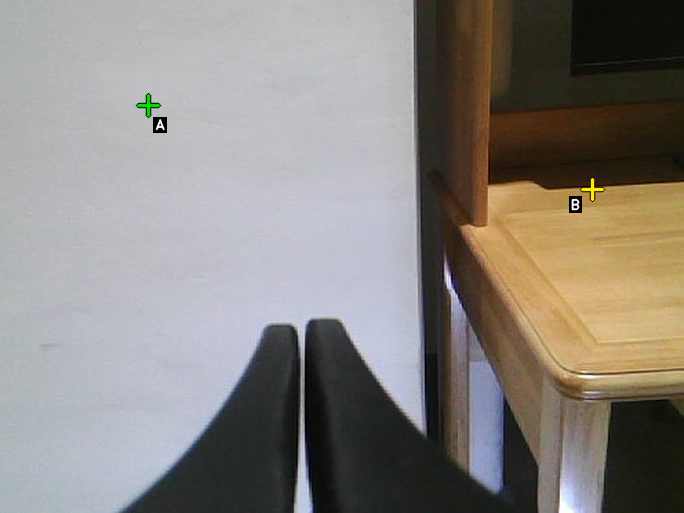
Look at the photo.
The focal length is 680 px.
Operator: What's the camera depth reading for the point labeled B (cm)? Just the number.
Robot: 89.9
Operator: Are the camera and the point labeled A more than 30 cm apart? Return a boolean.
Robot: True
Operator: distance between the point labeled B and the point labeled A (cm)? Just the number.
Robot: 56.4
